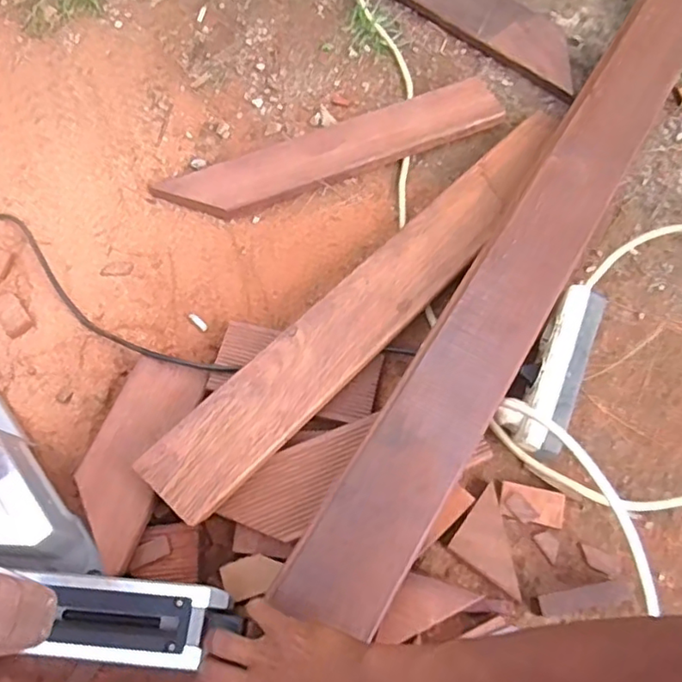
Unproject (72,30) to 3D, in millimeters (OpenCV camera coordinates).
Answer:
(-422, -488, 951)

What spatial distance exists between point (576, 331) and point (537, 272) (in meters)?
0.076

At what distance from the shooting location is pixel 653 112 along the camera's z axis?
29.48 inches

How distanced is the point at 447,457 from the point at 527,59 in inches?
23.59

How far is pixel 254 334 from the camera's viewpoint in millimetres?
677

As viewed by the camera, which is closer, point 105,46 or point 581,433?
point 581,433

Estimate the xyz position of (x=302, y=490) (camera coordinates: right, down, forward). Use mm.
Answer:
(-38, 147, 586)

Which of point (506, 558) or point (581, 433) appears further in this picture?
point (581, 433)

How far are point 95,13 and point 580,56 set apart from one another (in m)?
0.748

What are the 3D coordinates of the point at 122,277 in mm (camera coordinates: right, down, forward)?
(-276, -80, 758)

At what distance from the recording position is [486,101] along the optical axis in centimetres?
82.4

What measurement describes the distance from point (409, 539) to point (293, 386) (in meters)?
0.192

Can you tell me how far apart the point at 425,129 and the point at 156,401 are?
1.607 feet

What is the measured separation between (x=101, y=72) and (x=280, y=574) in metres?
0.770

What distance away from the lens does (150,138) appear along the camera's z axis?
86.0 centimetres

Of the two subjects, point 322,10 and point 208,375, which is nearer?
point 208,375

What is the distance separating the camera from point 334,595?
0.502m

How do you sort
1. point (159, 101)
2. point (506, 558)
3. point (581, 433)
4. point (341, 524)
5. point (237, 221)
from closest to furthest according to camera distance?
point (341, 524)
point (506, 558)
point (581, 433)
point (237, 221)
point (159, 101)

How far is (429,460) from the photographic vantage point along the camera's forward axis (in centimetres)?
55.0

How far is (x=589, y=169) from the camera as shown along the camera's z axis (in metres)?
0.710

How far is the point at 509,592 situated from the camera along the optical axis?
0.571 meters

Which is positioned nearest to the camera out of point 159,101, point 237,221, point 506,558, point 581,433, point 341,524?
point 341,524

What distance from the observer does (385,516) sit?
526 millimetres
